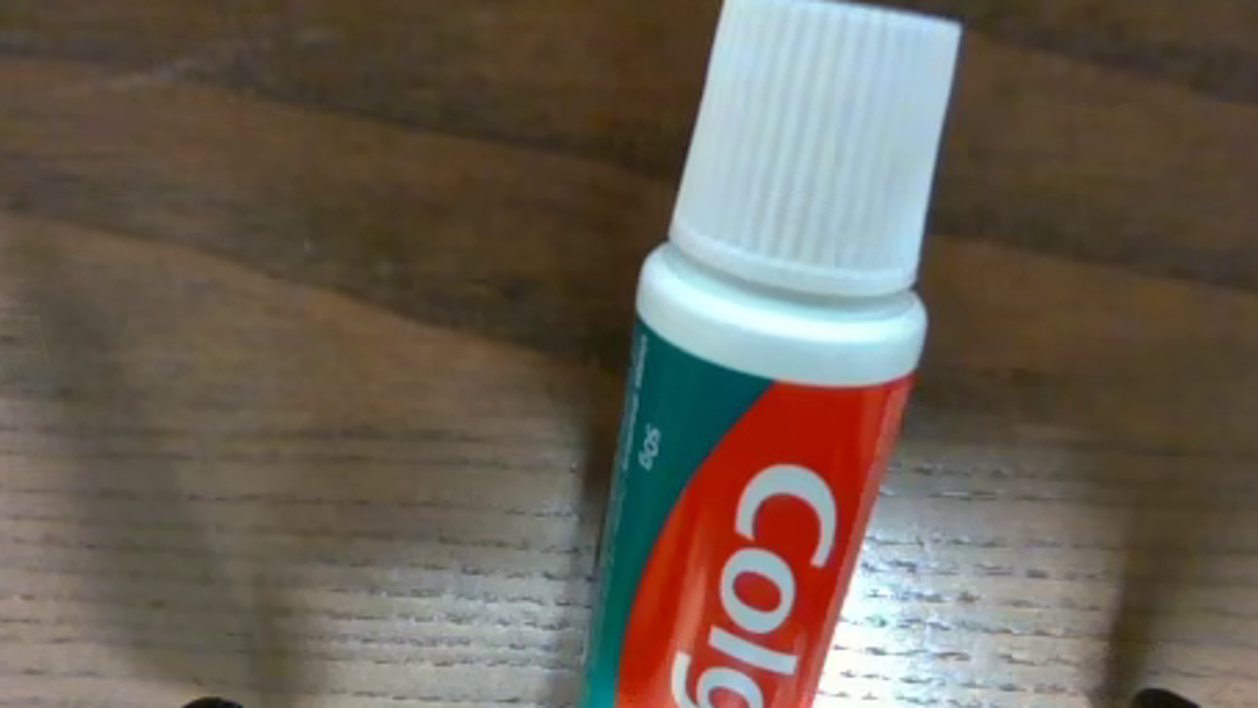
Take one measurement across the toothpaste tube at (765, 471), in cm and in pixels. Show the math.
True size ≈ 2.0 cm
Edge pixels: (618, 447), (874, 490)
Size in the image = √((874 - 618)² + (490 - 447)²) = 260 px
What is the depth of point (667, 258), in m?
0.065
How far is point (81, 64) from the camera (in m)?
0.073
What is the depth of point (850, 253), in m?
0.061
